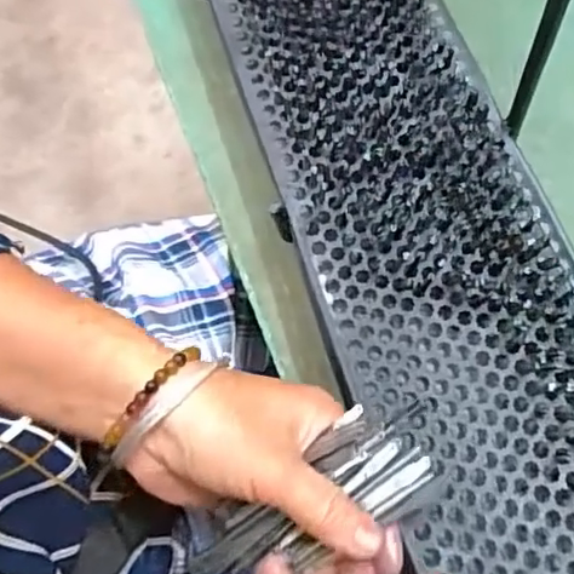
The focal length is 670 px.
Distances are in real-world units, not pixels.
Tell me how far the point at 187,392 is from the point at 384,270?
0.433 ft

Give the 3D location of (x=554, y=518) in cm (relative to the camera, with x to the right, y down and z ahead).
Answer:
(13.2, 11.2, 33.1)

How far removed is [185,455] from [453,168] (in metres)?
0.209

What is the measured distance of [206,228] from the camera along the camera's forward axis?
55.1 cm

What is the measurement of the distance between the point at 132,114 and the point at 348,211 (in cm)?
91.9

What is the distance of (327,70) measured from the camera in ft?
1.319

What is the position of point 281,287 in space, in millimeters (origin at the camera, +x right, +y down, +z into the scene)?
(0, -2, 451)

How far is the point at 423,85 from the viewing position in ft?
1.295

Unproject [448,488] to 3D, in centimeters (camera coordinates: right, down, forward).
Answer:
(8.3, 9.8, 34.3)

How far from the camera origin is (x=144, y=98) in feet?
3.992

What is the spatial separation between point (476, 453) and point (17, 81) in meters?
1.202

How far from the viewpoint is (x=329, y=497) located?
30.5 centimetres

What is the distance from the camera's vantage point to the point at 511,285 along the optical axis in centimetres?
35.8

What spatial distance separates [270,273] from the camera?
0.455 metres

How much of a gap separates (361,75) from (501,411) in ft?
0.695

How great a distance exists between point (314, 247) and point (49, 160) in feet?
3.159

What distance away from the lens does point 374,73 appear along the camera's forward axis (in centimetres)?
40.2

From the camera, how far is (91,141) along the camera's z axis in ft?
3.963
